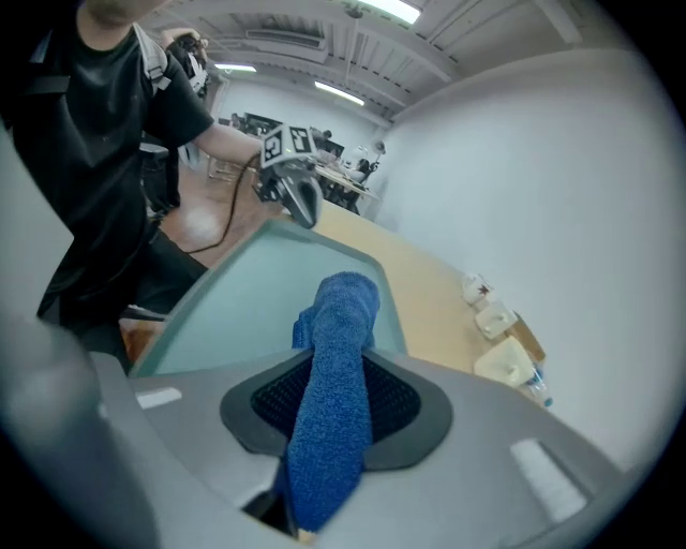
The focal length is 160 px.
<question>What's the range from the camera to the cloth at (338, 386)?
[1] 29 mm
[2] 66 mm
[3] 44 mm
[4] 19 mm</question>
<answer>2</answer>
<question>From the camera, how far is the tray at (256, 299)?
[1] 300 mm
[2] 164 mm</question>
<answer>2</answer>
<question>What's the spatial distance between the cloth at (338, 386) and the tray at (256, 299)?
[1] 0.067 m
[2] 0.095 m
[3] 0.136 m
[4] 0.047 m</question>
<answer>3</answer>
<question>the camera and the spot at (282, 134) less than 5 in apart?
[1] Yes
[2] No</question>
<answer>2</answer>
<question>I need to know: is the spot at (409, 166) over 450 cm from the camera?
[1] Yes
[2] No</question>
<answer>2</answer>
